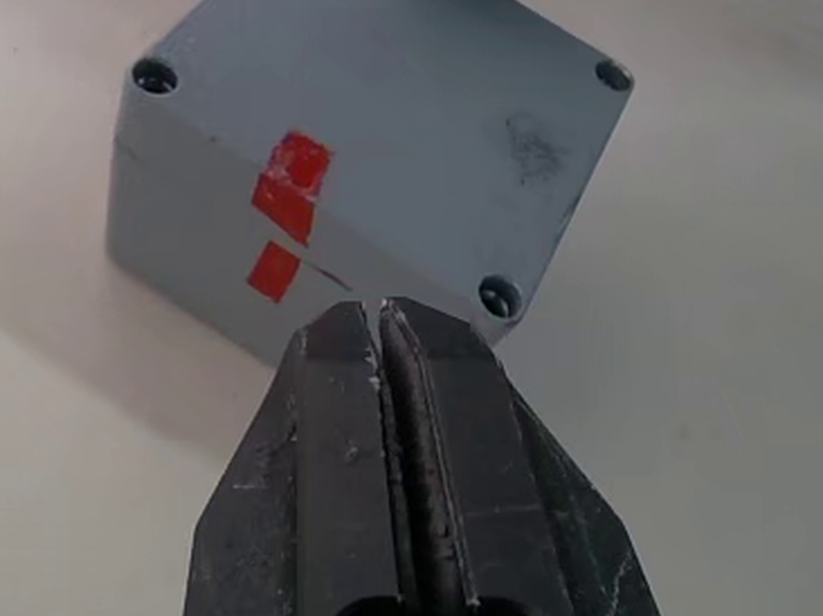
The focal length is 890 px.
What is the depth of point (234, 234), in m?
0.162
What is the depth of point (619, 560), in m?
0.064
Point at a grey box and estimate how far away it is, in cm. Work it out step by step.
Location: (453, 115)
Opposite edges: (161, 41), (540, 271)
Size in the image = sqrt((540 - 161)^2 + (271 - 41)^2) = 443 px
Real size ≈ 7.6 cm
Distance = focal length * real size / size in the image = 890 * 7.6 / 443 = 15.3 cm
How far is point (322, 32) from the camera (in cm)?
16.3
